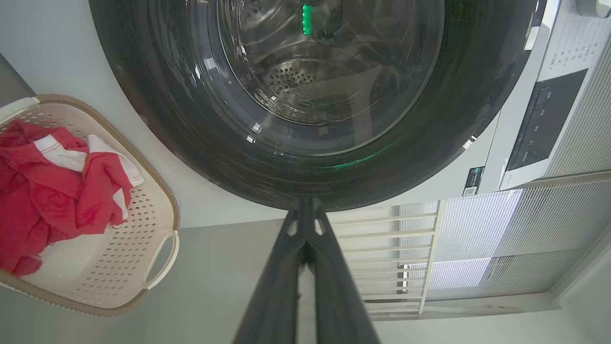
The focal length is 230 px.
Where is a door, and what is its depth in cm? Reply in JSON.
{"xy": [306, 181], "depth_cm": 37.4}
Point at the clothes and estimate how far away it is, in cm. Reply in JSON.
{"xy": [43, 190], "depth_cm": 28.8}
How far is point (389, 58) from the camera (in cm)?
30.5
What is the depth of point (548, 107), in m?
0.31
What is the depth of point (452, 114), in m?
0.29
